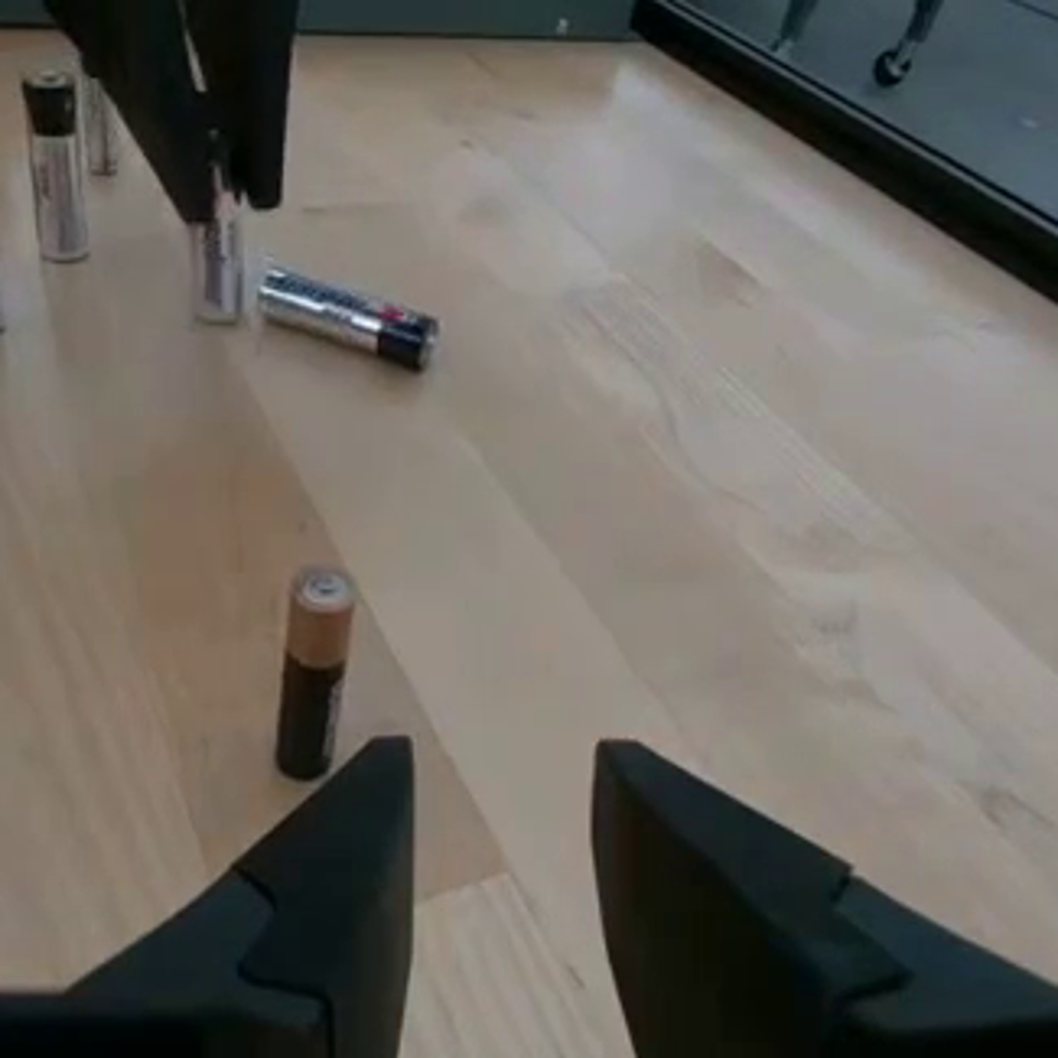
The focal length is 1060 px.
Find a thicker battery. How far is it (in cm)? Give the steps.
Pixel: (47, 92)
Opposite edges: (49, 72), (66, 260)
Size in the image = sqrt((66 - 49)**2 + (260 - 72)**2) = 189 px
Actual size ~ 5.0 cm
Distance from the camera = focal length * actual size / size in the image = 1060 * 5.0 / 189 = 28.0 cm
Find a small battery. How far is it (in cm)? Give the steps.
Pixel: (327, 310)
Opposite edges: (262, 289), (435, 347)
Size in the image = sqrt((435 - 262)**2 + (347 - 289)**2) = 182 px
Actual size ~ 5.0 cm
Distance from the camera = focal length * actual size / size in the image = 1060 * 5.0 / 182 = 29.1 cm
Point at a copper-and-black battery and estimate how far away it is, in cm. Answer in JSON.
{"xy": [320, 590], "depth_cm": 16.0}
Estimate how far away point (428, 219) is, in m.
0.362
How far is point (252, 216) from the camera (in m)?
0.343
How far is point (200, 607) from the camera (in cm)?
21.3
